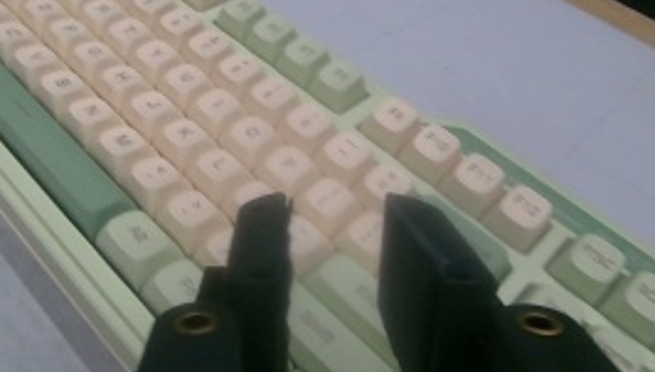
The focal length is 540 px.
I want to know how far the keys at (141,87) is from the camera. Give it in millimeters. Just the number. 199
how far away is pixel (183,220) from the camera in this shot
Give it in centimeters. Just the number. 16.0
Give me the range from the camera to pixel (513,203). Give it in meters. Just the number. 0.183
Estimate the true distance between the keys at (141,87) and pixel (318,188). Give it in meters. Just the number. 0.079
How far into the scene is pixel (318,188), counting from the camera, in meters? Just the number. 0.179
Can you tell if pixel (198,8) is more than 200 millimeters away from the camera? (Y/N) Y.
